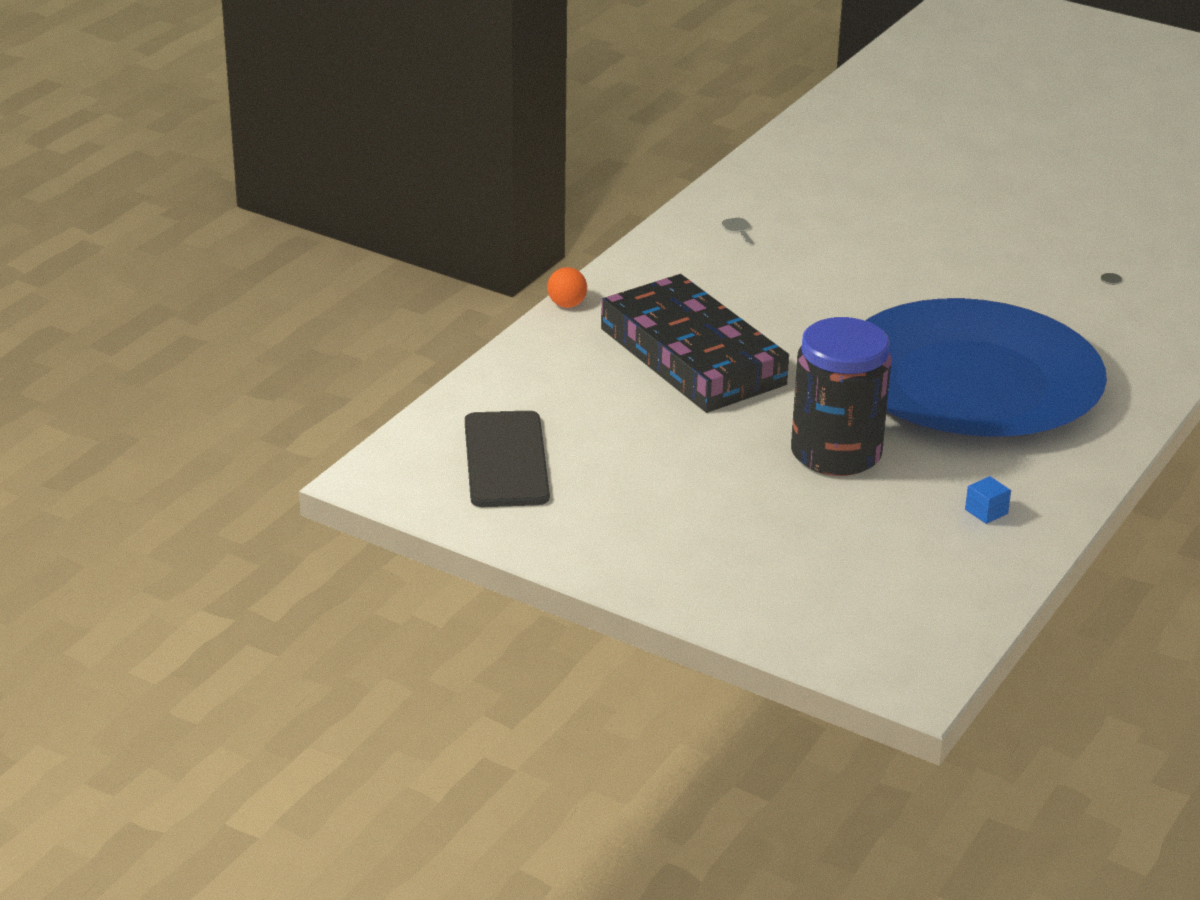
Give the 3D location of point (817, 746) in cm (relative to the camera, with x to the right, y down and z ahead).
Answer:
(25.0, 34.1, 279.8)

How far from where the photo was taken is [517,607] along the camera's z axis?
300.6 centimetres

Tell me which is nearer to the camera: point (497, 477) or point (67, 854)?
point (497, 477)

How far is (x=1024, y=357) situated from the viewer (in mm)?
2339

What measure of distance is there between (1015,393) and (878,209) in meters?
0.382

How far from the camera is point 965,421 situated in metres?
2.238

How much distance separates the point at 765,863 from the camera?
8.646 ft

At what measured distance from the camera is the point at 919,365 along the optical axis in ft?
7.623

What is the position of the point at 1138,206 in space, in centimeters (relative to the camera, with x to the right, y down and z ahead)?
(57.8, -26.1, 260.9)

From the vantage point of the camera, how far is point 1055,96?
283.3 centimetres

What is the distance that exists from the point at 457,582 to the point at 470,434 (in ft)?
2.837

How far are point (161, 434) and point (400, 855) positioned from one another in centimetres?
90.5

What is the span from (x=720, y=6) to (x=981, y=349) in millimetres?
2323

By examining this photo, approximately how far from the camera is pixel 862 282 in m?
2.463

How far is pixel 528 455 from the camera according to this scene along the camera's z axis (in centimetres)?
217.7

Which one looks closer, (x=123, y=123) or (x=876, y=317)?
(x=876, y=317)

